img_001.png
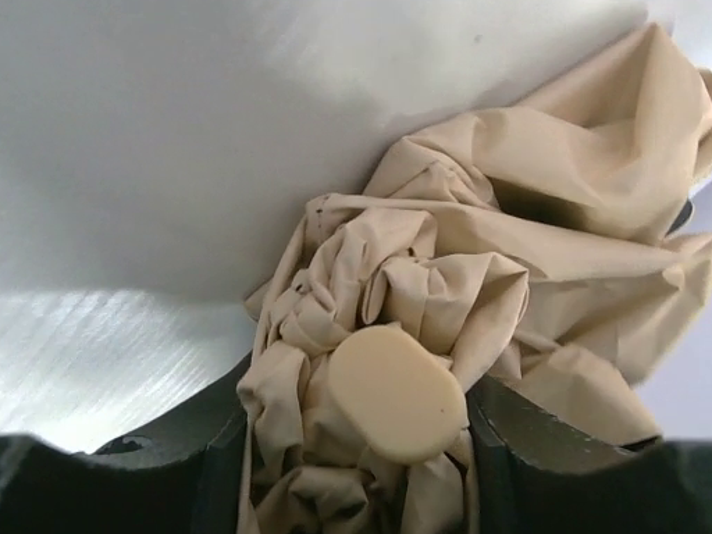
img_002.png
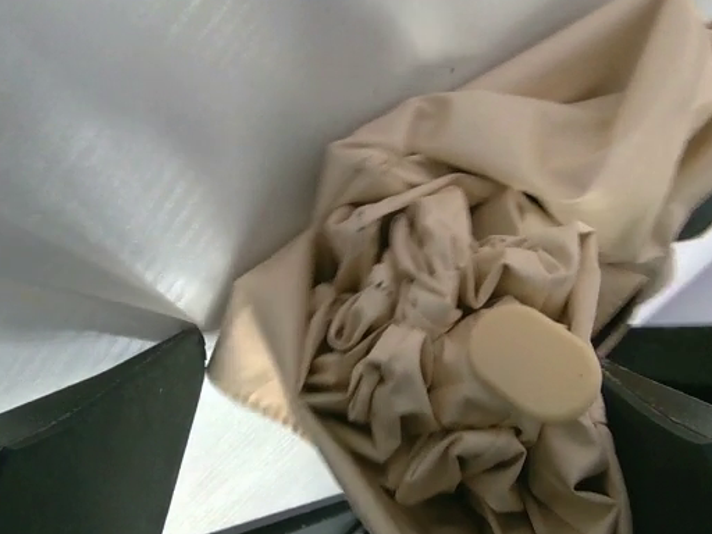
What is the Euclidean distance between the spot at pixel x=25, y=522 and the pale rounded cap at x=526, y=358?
7.6 centimeters

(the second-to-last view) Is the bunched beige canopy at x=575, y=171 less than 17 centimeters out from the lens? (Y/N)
Y

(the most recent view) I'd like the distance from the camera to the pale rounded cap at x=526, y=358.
8.9 centimeters

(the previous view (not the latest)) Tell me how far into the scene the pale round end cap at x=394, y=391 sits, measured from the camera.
8.7 centimeters

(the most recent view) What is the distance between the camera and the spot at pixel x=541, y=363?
8.8 centimeters

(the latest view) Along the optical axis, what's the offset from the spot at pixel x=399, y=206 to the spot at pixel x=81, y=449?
-3.1 centimeters

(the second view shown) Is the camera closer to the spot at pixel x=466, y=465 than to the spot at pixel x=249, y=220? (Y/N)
Y

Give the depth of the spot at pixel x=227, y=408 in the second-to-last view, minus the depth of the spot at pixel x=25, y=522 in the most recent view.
2.2 centimeters

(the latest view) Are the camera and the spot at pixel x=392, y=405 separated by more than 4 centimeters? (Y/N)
Y

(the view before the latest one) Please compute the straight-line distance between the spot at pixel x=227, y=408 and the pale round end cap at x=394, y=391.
3.0 centimeters

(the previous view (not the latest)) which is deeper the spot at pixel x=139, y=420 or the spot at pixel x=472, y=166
the spot at pixel x=139, y=420

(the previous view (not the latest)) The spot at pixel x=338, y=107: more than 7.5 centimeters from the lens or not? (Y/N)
Y

